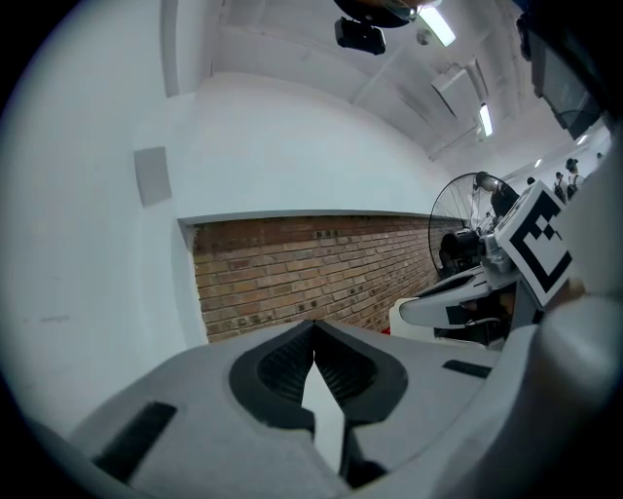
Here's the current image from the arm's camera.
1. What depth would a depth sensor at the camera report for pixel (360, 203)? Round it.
~39 inches
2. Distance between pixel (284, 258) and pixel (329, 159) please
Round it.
~31 inches
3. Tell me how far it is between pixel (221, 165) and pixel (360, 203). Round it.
~36 inches
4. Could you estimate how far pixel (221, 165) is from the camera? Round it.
~25 inches
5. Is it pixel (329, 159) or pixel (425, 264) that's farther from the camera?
Pixel (425, 264)
